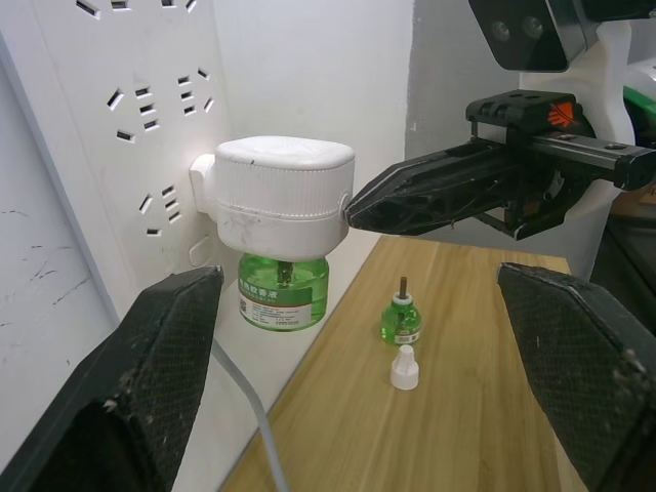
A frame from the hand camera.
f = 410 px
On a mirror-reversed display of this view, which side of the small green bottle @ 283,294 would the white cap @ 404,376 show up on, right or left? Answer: left
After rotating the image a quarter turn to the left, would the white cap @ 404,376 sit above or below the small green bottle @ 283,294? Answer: above
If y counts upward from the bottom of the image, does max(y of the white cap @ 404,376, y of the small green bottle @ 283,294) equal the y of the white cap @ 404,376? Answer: no
